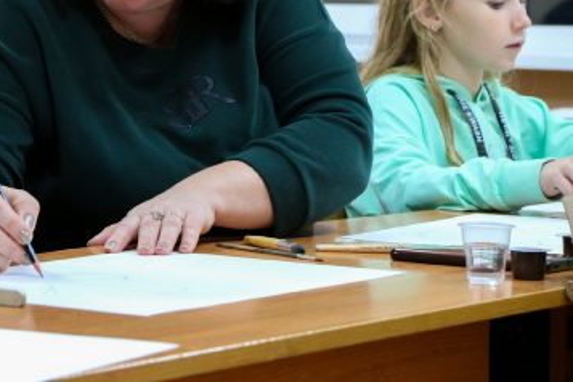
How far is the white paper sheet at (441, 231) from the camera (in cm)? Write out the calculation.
Edges: (342, 238), (562, 247)
True size ≈ 20.5 cm
Apparent size = √((562 - 342)² + (247 - 238)²) = 220 px
Focal length ≈ 3140 px
Depth = focal length × true size / apparent size = 3140 × 20.5 / 220 = 292.6 cm
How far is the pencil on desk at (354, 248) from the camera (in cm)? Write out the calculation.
Edges: (314, 248), (393, 249)
True size ≈ 6.9 cm
Apparent size = √((393 - 314)² + (249 - 248)²) = 79 px
Depth = focal length × true size / apparent size = 3140 × 6.9 / 79 = 274.3 cm
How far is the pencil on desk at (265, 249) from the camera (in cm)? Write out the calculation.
Edges: (216, 244), (321, 258)
True size ≈ 9.2 cm
Apparent size = √((321 - 216)² + (258 - 244)²) = 106 px
Depth = focal length × true size / apparent size = 3140 × 9.2 / 106 = 272.5 cm
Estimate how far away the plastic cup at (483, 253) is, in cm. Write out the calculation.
Edges: (486, 221), (486, 284)
True size ≈ 5.2 cm
Apparent size = 284 - 221 = 63 px
Depth = focal length × true size / apparent size = 3140 × 5.2 / 63 = 259.2 cm
